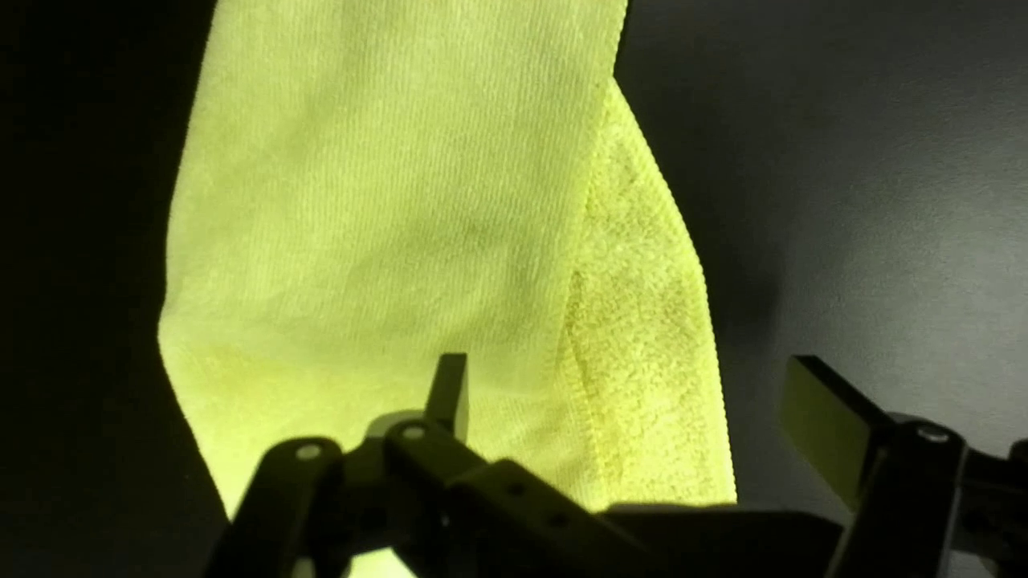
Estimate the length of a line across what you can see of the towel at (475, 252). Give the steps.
Real size ≈ 17.6 cm
Edges: (167, 257), (693, 250)
Size in pixels = √((693 − 167)² + (257 − 250)²) = 526 px
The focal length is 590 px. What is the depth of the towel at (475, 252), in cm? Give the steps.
Distance = focal length × real size ÷ size in pixels = 590 × 17.6 ÷ 526 = 19.7 cm
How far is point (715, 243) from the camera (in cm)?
19.2
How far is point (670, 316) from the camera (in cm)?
18.9
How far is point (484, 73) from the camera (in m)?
0.178
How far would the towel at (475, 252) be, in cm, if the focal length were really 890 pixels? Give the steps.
Distance = focal length × real size ÷ size in pixels = 890 × 17.6 ÷ 526 = 29.8 cm
